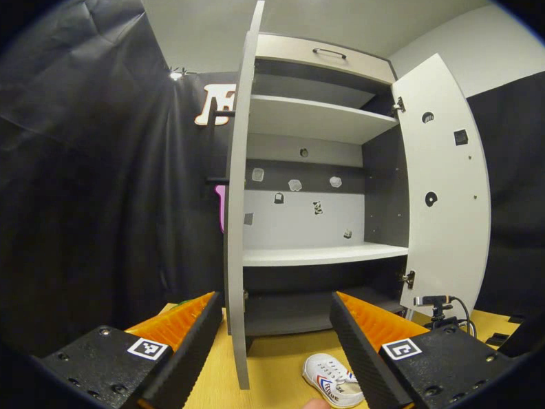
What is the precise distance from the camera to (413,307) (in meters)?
0.439

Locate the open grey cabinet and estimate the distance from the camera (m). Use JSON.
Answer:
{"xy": [318, 175], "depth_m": 0.801}

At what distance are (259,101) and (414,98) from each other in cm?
45.8

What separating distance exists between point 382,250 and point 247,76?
56.8cm

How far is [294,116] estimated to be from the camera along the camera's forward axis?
622mm

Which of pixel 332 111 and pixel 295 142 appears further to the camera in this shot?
pixel 295 142

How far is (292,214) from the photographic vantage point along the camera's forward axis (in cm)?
77.7

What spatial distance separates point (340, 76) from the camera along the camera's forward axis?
57.4 centimetres

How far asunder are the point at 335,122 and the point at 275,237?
0.486 metres

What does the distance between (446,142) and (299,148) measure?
1.726 ft

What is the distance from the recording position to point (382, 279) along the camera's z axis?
0.630 metres

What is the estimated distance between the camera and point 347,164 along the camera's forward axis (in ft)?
2.735

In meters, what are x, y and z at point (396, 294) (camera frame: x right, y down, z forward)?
(0.372, 0.312, 0.536)

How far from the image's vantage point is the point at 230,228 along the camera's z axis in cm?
20.0

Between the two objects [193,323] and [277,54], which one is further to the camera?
[277,54]

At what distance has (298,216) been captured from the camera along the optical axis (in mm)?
780

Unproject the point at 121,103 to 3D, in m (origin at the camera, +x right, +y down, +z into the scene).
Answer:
(-0.529, -0.391, 0.551)
